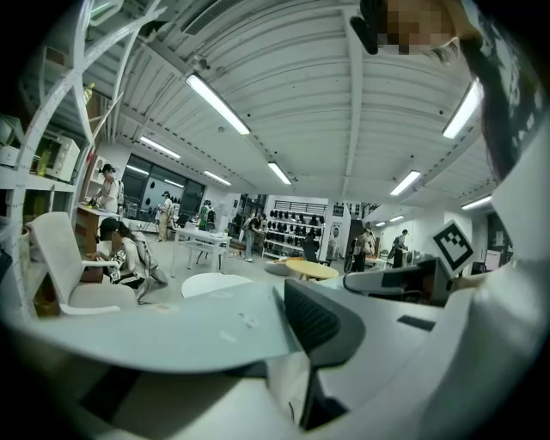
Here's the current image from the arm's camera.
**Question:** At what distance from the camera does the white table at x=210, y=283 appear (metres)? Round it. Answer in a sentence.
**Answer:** The white table at x=210, y=283 lies at roughly 0.7 meters from the camera.

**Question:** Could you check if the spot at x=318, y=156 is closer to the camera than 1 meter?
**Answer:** No

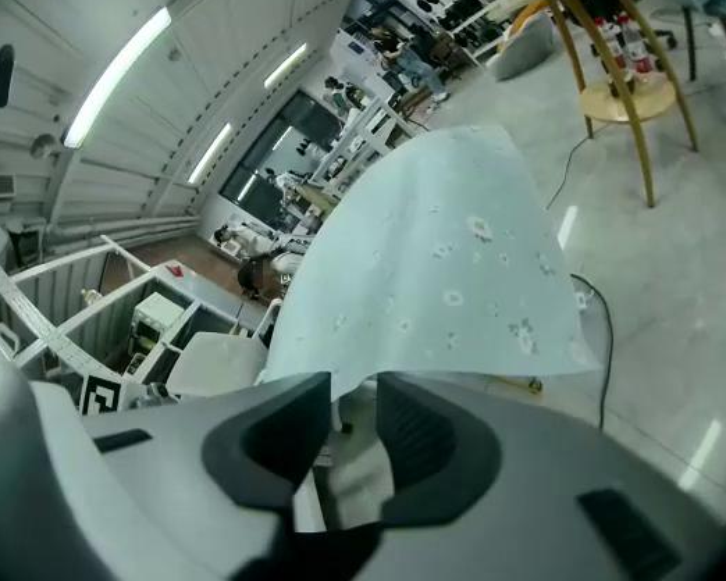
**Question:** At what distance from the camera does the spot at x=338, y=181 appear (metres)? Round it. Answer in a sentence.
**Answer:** The spot at x=338, y=181 lies at roughly 1.8 meters from the camera.

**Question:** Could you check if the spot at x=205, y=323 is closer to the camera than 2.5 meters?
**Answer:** Yes

